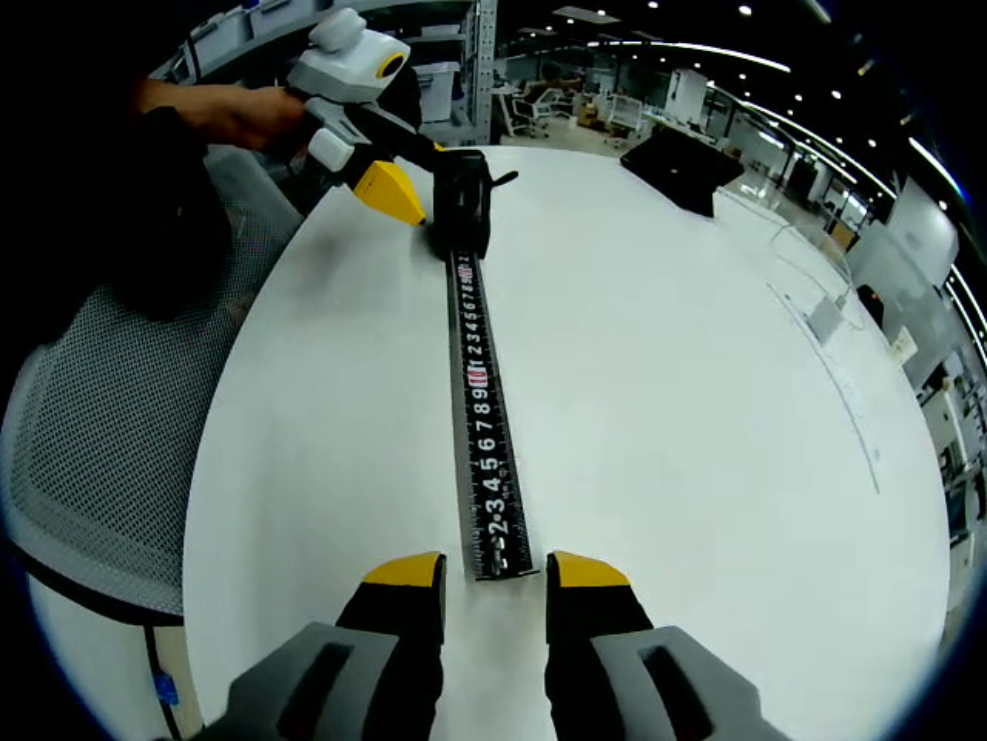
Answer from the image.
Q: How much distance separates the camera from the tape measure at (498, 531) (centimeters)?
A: That's 13 cm.
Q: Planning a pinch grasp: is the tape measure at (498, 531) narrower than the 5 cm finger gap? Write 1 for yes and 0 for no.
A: 1
